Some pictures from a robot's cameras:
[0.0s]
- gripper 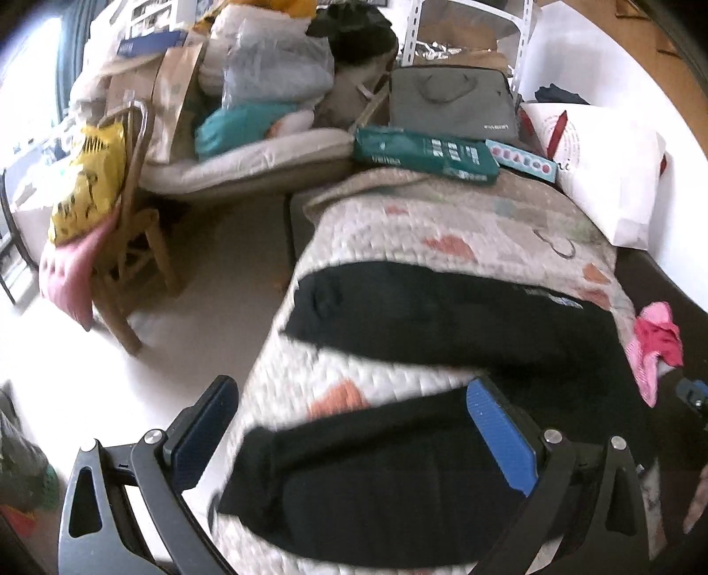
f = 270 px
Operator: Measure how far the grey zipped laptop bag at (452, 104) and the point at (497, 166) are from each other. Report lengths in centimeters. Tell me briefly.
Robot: About 29.4 cm apart.
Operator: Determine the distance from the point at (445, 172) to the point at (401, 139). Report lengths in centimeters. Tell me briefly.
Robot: 13.0 cm or so.
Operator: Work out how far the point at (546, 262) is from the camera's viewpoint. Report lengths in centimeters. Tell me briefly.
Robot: Approximately 42.0 cm.
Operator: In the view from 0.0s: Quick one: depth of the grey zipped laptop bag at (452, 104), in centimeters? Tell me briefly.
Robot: The depth is 60.9 cm.
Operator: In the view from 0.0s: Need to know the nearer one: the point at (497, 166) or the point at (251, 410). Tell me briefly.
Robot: Going with the point at (251, 410).
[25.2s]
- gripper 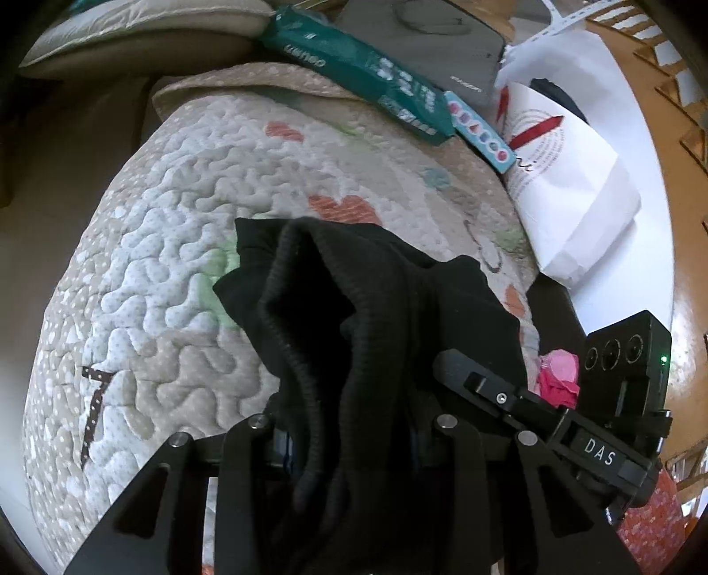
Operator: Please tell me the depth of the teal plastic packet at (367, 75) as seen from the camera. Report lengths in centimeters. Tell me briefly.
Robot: I'd estimate 27.8 cm.
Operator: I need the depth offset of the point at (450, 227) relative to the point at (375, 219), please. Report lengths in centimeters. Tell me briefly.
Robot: Around 10.9 cm deeper.
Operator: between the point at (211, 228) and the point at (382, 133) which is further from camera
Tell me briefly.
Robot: It would be the point at (382, 133).
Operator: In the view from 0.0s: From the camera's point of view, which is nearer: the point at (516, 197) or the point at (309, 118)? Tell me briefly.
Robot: Looks like the point at (516, 197).
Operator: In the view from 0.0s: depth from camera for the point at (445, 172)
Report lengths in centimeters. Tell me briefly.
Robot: Its depth is about 51.9 cm.
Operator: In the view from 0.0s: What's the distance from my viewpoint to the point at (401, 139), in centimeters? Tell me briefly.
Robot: 53.8 cm from the camera.
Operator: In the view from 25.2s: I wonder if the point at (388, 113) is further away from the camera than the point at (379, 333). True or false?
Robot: True
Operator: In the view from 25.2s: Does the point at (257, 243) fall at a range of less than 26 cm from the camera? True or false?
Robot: True
